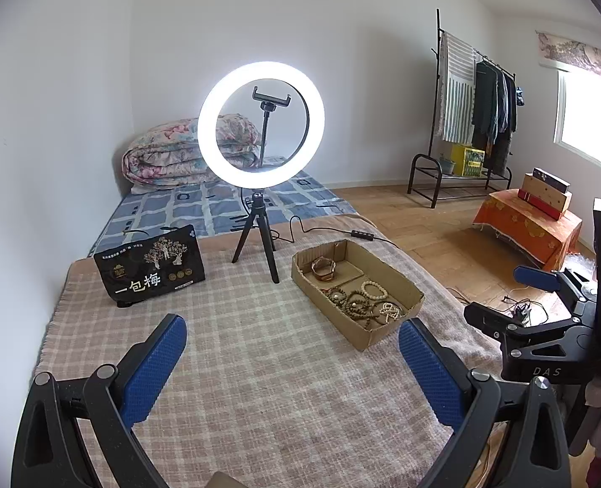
Q1. depth of pixel x=182, y=247 relative to pixel x=119, y=370, how much more
[cm] Round it. Number only.
A1. 45

Q2. depth of pixel x=270, y=137 relative to pixel x=96, y=85, how much more
[cm] Round it. Number only.
A2. 105

Q3. depth of pixel x=372, y=161 relative to pixel x=108, y=328, how much more
[cm] Round it. Number only.
A3. 168

Q4. does pixel x=151, y=301 exceed 40 cm in distance from the camera
Answer yes or no.
A4. Yes

Q5. distance pixel x=119, y=370 and pixel x=151, y=301
[cm] Round it. Number only.
A5. 52

